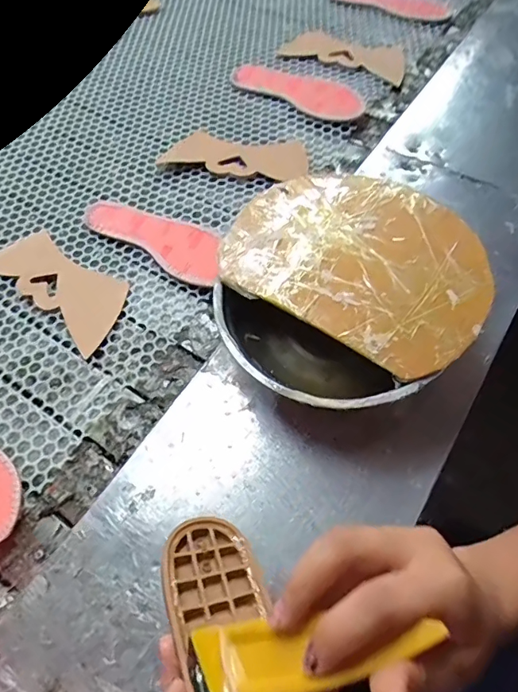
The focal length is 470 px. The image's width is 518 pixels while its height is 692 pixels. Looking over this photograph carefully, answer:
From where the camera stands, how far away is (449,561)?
0.216 metres

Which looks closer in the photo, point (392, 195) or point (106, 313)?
point (392, 195)

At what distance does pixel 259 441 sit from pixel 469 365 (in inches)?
8.45

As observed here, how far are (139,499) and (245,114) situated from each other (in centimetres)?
57.5

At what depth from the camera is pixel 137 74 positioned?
773 mm

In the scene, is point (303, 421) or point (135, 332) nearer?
point (303, 421)

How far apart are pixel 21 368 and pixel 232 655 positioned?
1.267 ft

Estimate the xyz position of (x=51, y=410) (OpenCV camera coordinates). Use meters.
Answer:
(-0.213, 0.065, 0.480)

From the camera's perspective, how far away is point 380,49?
2.539 ft

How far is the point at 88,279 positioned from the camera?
0.557 meters

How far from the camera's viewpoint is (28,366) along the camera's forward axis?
503 mm

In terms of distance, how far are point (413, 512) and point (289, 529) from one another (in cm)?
10.1

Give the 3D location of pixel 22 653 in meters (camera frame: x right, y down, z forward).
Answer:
(-0.177, 0.230, 0.351)

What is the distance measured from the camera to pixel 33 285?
1.802ft

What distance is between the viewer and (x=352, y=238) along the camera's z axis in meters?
0.444

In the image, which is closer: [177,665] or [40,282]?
[177,665]

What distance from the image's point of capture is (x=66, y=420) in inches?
18.65

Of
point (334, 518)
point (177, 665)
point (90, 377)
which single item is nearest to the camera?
point (177, 665)

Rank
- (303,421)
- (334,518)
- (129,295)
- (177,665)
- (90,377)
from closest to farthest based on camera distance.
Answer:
(177,665) < (334,518) < (303,421) < (90,377) < (129,295)

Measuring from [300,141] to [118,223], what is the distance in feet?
0.924

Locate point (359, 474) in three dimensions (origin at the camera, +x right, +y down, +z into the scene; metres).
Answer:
(0.086, 0.110, 0.401)

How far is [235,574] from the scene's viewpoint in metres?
0.289

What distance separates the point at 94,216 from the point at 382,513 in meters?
0.496
